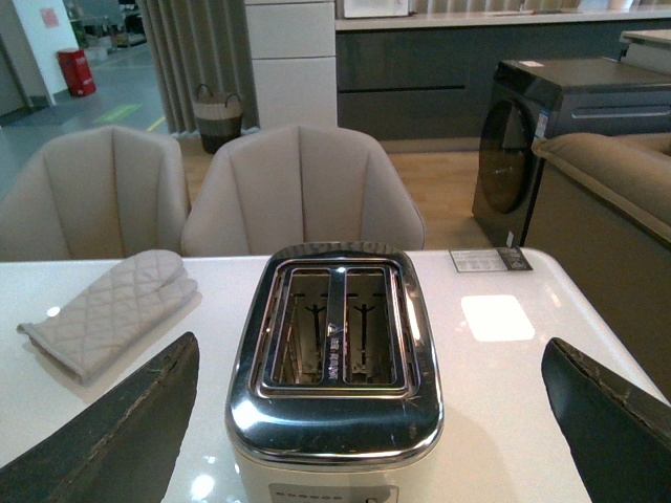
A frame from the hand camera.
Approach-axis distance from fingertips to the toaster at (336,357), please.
Around 156 millimeters forward.

